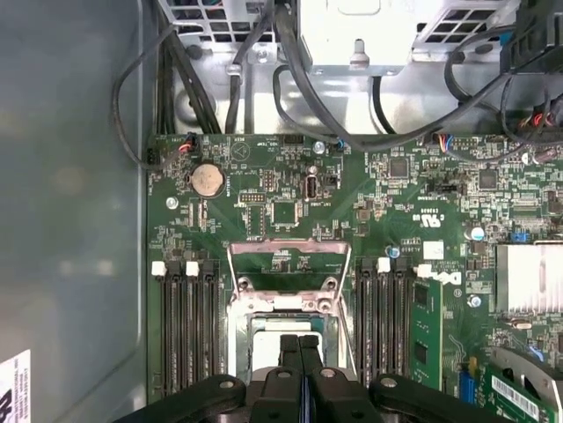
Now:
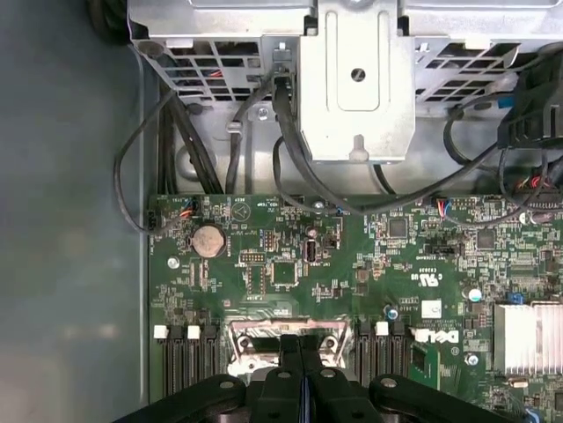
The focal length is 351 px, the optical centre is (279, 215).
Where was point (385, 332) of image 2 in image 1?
[387, 269]
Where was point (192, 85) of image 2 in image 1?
[191, 19]
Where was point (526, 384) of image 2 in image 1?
[529, 326]
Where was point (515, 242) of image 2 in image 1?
[518, 183]
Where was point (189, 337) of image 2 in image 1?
[188, 274]
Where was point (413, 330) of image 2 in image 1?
[416, 267]
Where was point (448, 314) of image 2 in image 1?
[450, 255]
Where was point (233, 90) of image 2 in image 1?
[233, 26]
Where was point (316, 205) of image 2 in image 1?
[316, 145]
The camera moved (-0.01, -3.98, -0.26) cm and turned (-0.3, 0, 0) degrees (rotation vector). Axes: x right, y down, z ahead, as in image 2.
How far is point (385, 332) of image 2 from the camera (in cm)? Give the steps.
Match in image 1: (387, 269)
Lens distortion: small
Corrected for the turn = (387, 269) rotated by (0.3, 0, 0) degrees = (387, 267)
Disparity in y = 267 - 332 = -65 px
Pixels from centre = 267 - 215 = 52 px
Depth = (focal length * move down - pixels from centre * move ahead) / disparity = (351 * (-3.98) - 52 * (-0.26)) / (-65) = (-1396.98 - (-13.52)) / (-65) = -1383.46 / (-65) = 21.3 cm
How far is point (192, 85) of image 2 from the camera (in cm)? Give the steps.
Match in image 1: (191, 19)
Lens distortion: small
Corrected for the turn = (191, 19) rotated by (0.3, 0, 0) degrees = (191, 17)
Disparity in y = 17 - 85 = -68 px
Pixels from centre = 17 - 215 = -198 px
Depth = (focal length * move down - pixels from centre * move ahead) / disparity = (351 * (-3.98) - (-198) * (-0.26)) / (-68) = (-1396.98 - 51.48) / (-68) = -1448.46 / (-68) = 21.3 cm
